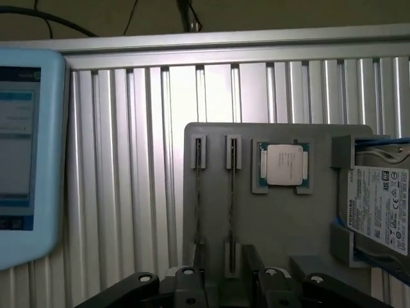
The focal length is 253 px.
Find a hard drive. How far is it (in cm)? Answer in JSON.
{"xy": [381, 206], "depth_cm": 20.2}
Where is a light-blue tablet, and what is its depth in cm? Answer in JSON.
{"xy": [26, 155], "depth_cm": 25.3}
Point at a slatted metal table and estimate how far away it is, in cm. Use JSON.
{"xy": [141, 179], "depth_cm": 28.6}
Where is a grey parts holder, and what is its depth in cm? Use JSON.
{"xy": [257, 217], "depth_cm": 27.5}
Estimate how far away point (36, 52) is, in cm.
25.4
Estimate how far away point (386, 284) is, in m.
0.282
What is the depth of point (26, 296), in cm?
28.4
